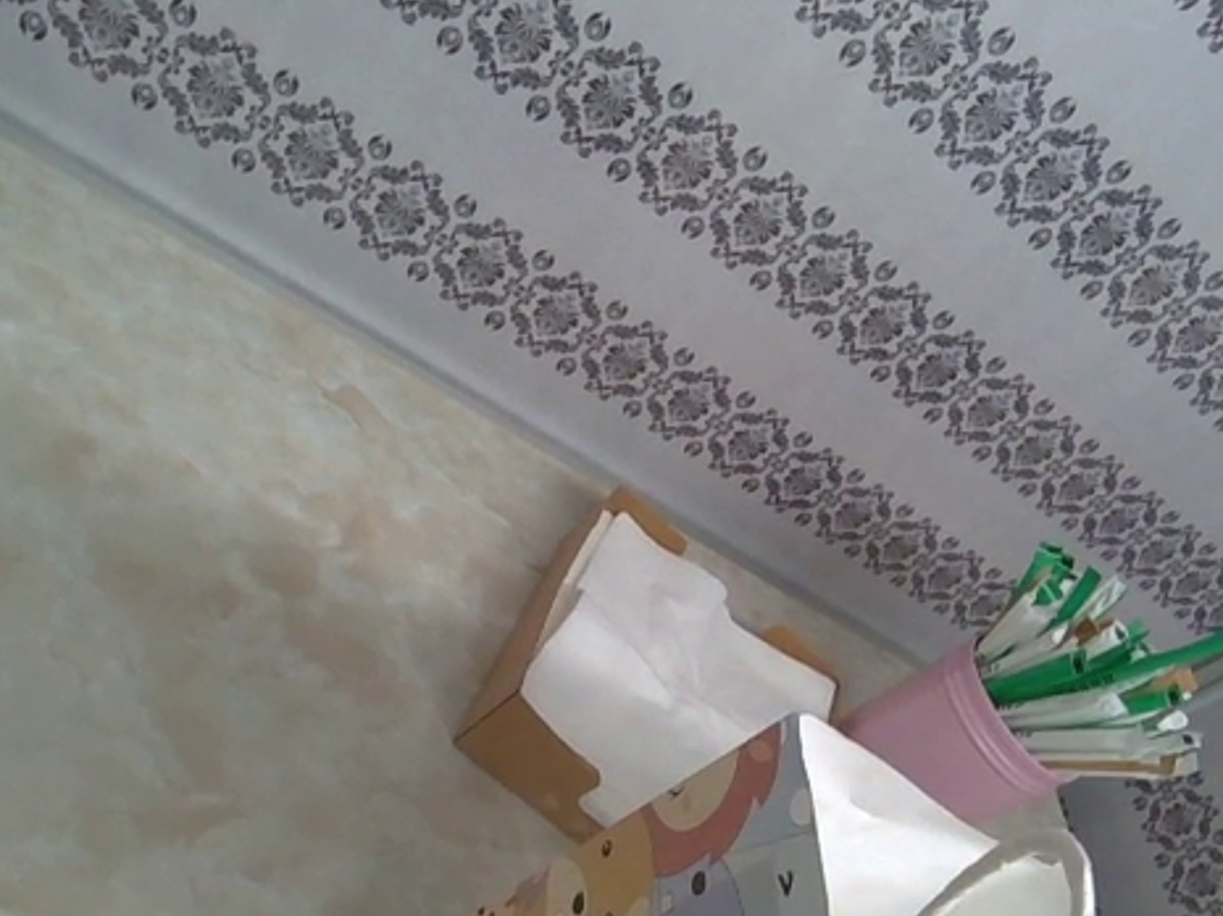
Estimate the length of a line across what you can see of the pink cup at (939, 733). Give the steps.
True size ≈ 10.0 cm
Endpoints: (905, 683), (997, 818)
Size in pixels = √((997 - 905)² + (818 - 683)²) = 163 px
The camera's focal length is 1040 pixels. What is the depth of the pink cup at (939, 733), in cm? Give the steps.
Distance = focal length × true size / size in pixels = 1040 × 10.0 / 163 = 63.8 cm
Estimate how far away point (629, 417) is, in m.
0.759
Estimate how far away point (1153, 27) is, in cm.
56.9
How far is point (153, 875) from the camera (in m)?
0.402
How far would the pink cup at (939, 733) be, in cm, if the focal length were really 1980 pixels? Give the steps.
Distance = focal length × true size / size in pixels = 1980 × 10.0 / 163 = 121.5 cm
